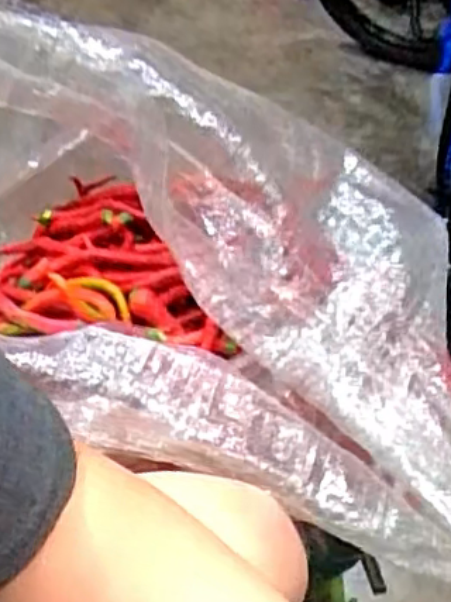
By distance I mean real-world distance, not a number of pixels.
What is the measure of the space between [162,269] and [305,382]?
0.417 ft

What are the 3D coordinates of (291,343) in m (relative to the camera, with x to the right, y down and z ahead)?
(0.043, 0.028, 0.519)

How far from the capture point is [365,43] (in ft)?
5.814

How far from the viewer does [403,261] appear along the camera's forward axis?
0.579m

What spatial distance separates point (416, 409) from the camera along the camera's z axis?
0.519 metres

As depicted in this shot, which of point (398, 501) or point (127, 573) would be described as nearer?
point (127, 573)

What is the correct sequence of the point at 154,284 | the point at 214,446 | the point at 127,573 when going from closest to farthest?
1. the point at 127,573
2. the point at 214,446
3. the point at 154,284

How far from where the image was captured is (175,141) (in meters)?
0.550

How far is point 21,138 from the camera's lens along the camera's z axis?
23.04 inches

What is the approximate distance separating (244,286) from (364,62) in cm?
130.6

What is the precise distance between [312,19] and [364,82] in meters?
0.222

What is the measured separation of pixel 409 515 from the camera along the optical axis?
45.9 cm

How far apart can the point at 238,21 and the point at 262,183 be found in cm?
149.3

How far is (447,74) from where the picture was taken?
1.257m

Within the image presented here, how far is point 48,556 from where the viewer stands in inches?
11.04

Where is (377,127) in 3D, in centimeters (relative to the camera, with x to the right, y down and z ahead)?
(30.5, -34.7, 164.0)

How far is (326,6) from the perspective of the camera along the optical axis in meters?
1.762

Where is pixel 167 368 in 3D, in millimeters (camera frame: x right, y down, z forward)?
(-34, 40, 458)

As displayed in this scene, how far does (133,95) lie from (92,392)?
8.06 inches

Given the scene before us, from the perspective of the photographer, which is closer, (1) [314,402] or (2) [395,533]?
(2) [395,533]

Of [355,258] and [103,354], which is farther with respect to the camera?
[355,258]

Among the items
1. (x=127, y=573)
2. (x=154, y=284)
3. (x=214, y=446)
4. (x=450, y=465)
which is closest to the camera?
(x=127, y=573)

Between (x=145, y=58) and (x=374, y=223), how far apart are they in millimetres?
200
